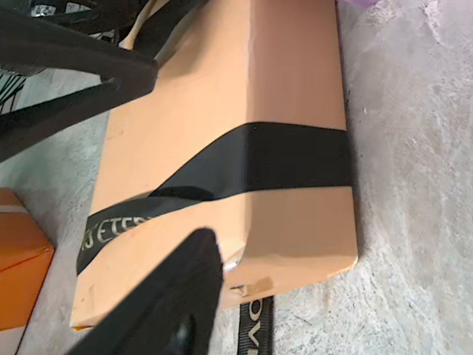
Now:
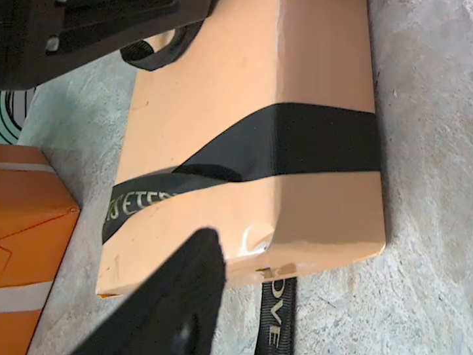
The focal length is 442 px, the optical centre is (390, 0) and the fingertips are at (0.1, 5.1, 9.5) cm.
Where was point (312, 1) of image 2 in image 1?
[282, 25]
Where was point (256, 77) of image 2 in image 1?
[228, 99]
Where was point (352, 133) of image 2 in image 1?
[323, 149]
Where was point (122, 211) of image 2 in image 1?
[97, 239]
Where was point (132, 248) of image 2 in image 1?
[107, 276]
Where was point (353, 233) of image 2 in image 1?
[324, 245]
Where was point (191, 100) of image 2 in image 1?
[166, 126]
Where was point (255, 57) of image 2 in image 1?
[226, 80]
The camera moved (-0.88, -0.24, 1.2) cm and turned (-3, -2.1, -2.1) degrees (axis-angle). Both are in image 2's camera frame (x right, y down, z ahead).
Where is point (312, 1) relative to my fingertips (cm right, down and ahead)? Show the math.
Match in image 1: (282, 25)
Lens distortion: small, but non-square pixels can throw off triangulation
Estimated depth: about 21.4 cm
Right of the camera = (x - centre x) * depth / focal length = (312 - 390) * 21.4 / 442 = -3.8 cm
Down from the camera = (y - centre y) * depth / focal length = (1 - 0) * 21.4 / 442 = 0.0 cm
Offset = (right, down, depth) - fingertips = (-3.8, 0.0, 21.4) - (0.1, 5.1, 9.5) = (-3.9, -5.1, 11.9) cm
Between the fingers? no
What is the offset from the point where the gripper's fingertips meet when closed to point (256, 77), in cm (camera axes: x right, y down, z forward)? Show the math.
Match in image 1: (228, 99)
Lens distortion: small
Corrected for the turn = (228, 99) rotated by (3, 2.1, 2.1) degrees = (245, 68)
Disparity in x = 245 - 256 = -11 px
Pixels from centre = 245 - 390 = -145 px
Depth = (focal length * move right - pixels from centre * move ahead) / disparity = (442 * (-0.88) - (-145) * 1.2) / (-11) = (-388.96 - (-174)) / (-11) = -214.96 / (-11) = 19.5 cm
Right of the camera: about -5.9 cm
Down from the camera: about 3.2 cm
Offset = (right, down, depth) - fingertips = (-5.9, 3.2, 19.5) - (0.1, 5.1, 9.5) = (-6.0, -1.9, 10.0) cm
Between the fingers? no
